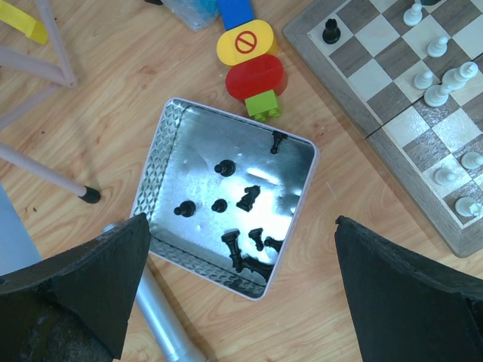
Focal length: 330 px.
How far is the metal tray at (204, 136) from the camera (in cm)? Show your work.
Real size ≈ 18.0 cm
Edge pixels: (191, 271), (246, 119)
Size in the image = √((246 − 191)² + (271 − 119)²) = 162 px
Distance = focal length × real size / size in the image = 330 × 18.0 / 162 = 36.7 cm
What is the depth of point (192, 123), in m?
0.392
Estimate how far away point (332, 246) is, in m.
0.355
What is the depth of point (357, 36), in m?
0.319
